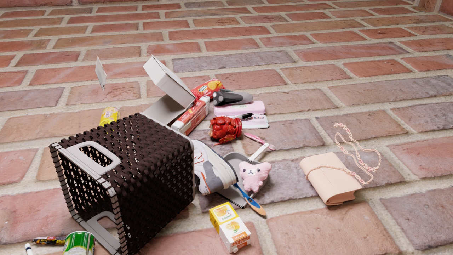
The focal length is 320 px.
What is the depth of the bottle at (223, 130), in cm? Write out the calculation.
Edge pixels: (209, 132), (241, 132)
True size ≈ 11.4 cm
Size in the image = 241 − 209 = 32 px
Depth = focal length × true size ÷ size in the image = 320 × 11.4 ÷ 32 = 114.0 cm
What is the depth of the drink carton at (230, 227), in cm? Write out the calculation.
Edge pixels: (218, 205), (242, 247)
True size ≈ 12.3 cm
Size in the image = √((242 − 218)² + (247 − 205)²) = 48 px
Depth = focal length × true size ÷ size in the image = 320 × 12.3 ÷ 48 = 82.0 cm
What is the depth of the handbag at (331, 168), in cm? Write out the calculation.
Edge pixels: (375, 149), (325, 204)
True size ≈ 21.1 cm
Size in the image = √((375 − 325)² + (204 − 149)²) = 74 px
Depth = focal length × true size ÷ size in the image = 320 × 21.1 ÷ 74 = 91.2 cm
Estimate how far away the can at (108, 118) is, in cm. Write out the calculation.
Edge pixels: (100, 117), (120, 117)
True size ≈ 7.1 cm
Size in the image = 120 − 100 = 20 px
Depth = focal length × true size ÷ size in the image = 320 × 7.1 ÷ 20 = 113.6 cm
